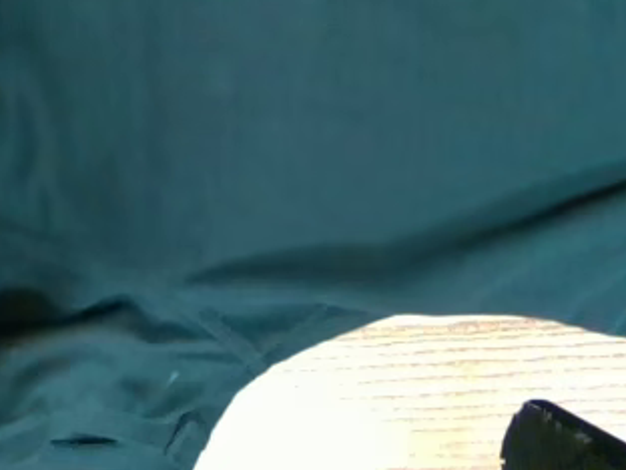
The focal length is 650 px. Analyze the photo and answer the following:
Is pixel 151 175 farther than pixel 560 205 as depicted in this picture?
No

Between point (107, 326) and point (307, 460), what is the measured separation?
0.143 meters

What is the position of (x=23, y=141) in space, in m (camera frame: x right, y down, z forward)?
(-0.120, -0.038, 0.254)

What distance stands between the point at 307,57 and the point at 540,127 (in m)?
0.134

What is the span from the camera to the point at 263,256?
1.033 ft

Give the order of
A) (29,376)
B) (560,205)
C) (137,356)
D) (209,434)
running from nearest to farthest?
1. (29,376)
2. (137,356)
3. (209,434)
4. (560,205)

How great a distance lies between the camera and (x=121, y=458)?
0.320 metres

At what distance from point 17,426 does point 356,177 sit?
198 millimetres

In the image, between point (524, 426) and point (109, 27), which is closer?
point (524, 426)

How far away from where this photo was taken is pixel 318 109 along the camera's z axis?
304 mm

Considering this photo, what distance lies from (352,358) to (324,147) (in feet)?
0.384

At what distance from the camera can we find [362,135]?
0.317m

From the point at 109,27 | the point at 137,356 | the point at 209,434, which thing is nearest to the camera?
the point at 109,27

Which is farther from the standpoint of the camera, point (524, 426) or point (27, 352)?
point (27, 352)

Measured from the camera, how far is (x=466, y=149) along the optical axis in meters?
0.341

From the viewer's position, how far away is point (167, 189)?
0.286m

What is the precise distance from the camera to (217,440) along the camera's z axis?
34.1 cm

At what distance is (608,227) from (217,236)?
0.727 ft

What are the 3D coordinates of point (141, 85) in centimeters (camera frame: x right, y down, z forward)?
(-7.3, -6.4, 26.7)

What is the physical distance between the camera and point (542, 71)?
13.57 inches

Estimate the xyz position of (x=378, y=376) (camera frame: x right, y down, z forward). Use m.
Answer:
(0.033, 0.076, 0.368)

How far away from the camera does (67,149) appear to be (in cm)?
26.2
